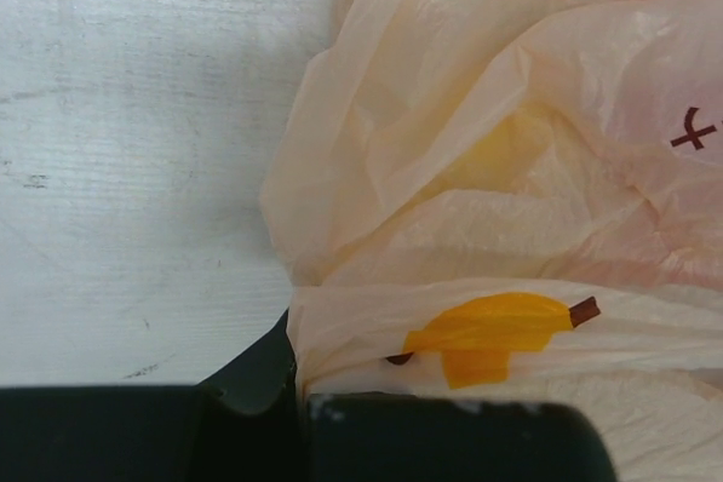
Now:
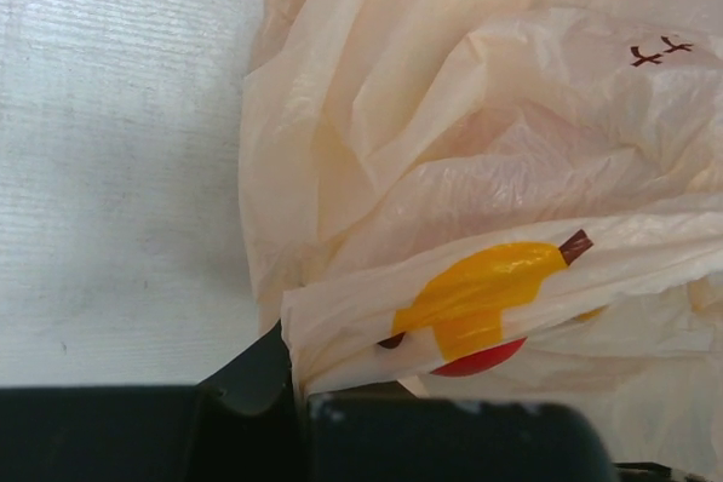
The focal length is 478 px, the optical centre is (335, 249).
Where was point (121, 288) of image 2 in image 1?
[195, 268]
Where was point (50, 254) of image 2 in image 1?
[125, 236]
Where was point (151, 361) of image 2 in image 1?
[230, 337]
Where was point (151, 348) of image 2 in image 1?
[229, 325]
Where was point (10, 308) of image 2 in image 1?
[94, 287]
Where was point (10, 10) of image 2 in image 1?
out of view
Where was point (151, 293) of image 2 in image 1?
[226, 272]
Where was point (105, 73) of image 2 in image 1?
[162, 43]
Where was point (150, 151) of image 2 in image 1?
[215, 126]
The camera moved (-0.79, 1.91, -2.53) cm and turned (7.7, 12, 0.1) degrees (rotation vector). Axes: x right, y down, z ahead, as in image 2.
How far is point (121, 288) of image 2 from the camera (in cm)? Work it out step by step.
Match in image 1: (195, 268)
Lens distortion: small
With the camera's turn undone = (195, 268) rotated by (-7.7, -12, -0.1) degrees = (74, 338)
Shift in y = 338 - 288 = 50 px
Pixels from centre = 338 - 249 = 89 px
Depth = (focal length * move down - pixels from centre * move ahead) / shift = (478 * 1.91 - 89 * (-2.53)) / 50 = (912.98 - (-225.17)) / 50 = 1138.15 / 50 = 22.8 cm
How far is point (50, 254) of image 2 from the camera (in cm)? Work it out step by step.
Match in image 1: (125, 236)
Lens distortion: small
With the camera's turn undone = (125, 236) rotated by (-7.7, -12, -0.1) degrees = (-11, 304)
Shift in x = -11 - 50 = -61 px
Pixels from centre = -11 - 335 = -346 px
Depth = (focal length * move right - pixels from centre * move ahead) / shift = (478 * (-0.79) - (-346) * (-2.53)) / (-61) = (-377.62 - 875.38) / (-61) = -1253 / (-61) = 20.5 cm
